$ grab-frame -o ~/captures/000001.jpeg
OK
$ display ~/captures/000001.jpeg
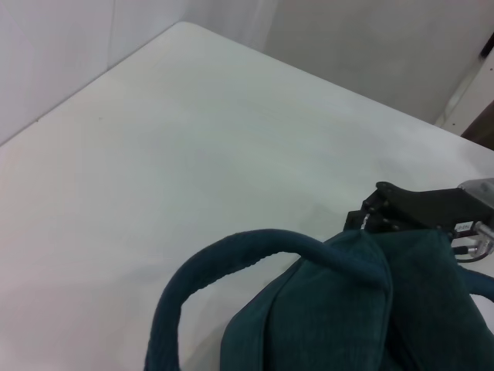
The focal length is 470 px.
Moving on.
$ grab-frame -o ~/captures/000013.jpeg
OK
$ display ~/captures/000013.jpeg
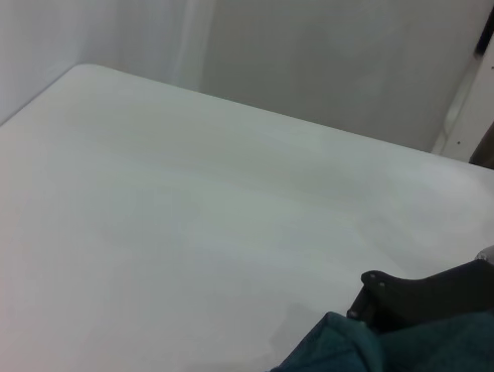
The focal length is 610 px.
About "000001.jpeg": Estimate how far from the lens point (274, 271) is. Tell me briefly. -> Close to 45.2 cm.
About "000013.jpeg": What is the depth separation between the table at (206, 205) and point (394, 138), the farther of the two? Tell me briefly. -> Roughly 112.6 cm farther from the camera.
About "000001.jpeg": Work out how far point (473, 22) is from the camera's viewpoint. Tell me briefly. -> Looks like 144.6 cm.
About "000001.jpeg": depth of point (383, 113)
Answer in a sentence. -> The depth is 76.5 cm.
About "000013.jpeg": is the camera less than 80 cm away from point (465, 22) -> No
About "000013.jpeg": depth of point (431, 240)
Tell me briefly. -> 61.5 cm or so.
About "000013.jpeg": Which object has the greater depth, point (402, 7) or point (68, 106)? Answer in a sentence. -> That would be point (402, 7).
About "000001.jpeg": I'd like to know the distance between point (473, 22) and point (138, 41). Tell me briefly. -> Straight line: 119.9 cm.
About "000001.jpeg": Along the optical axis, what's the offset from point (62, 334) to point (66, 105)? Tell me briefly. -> 18.7 cm behind.
